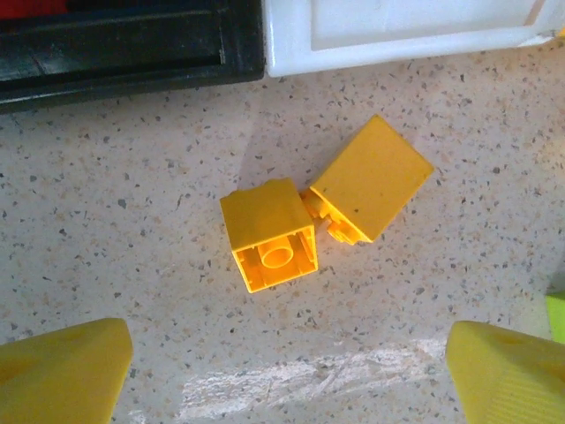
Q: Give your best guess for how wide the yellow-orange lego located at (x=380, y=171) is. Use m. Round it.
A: I'd estimate 0.03 meters.
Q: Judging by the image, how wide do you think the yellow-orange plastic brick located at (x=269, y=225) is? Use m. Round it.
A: About 0.03 meters across.
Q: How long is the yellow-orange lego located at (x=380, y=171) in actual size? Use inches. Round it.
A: Roughly 2 inches at its longest.
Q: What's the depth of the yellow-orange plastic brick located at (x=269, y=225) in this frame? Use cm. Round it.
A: It's roughly 13 centimeters from the lens.
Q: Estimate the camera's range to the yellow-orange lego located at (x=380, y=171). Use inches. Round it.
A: Around 5 inches.
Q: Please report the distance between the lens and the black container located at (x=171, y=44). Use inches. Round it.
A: About 5 inches.
